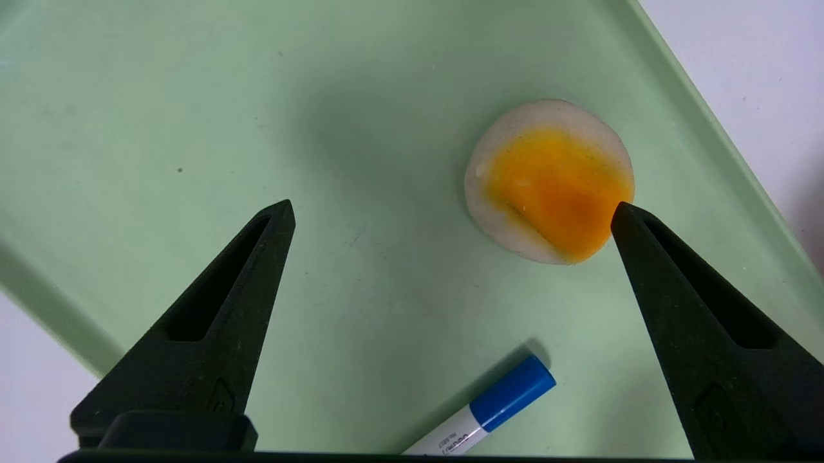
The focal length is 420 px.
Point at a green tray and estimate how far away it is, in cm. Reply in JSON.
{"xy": [196, 110], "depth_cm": 17.1}
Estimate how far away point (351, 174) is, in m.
0.177
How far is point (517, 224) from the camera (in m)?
0.152
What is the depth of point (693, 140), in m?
0.177
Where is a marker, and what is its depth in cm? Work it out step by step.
Location: (528, 381)
Edge pixels: (469, 404), (490, 431)
Size in the image = sqrt((490 - 469)^2 + (431 - 404)^2) = 34 px
Real size: about 1.5 cm
Depth = focal length * real size / size in the image = 420 * 1.5 / 34 = 18.5 cm
